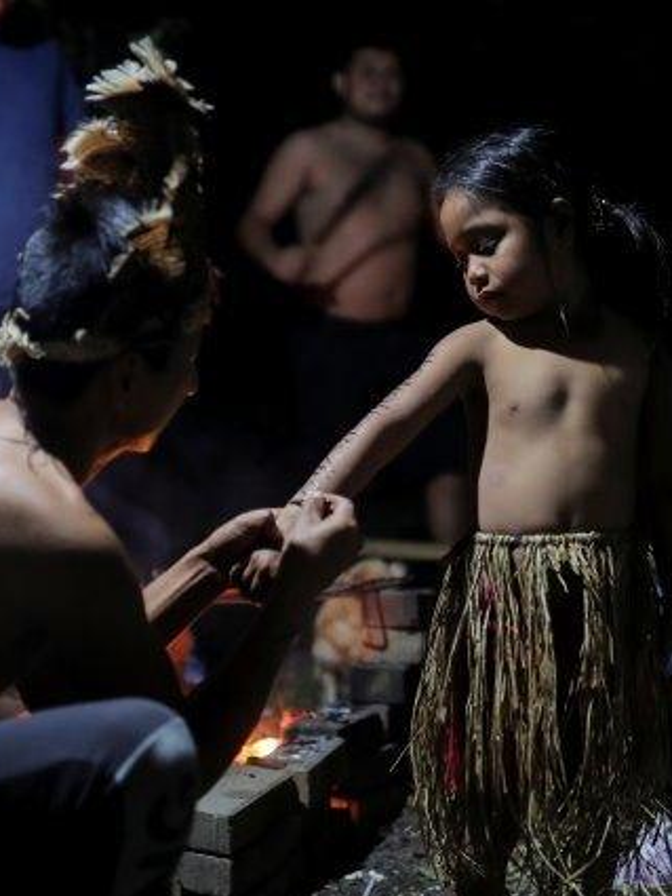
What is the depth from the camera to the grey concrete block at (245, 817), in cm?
431.2
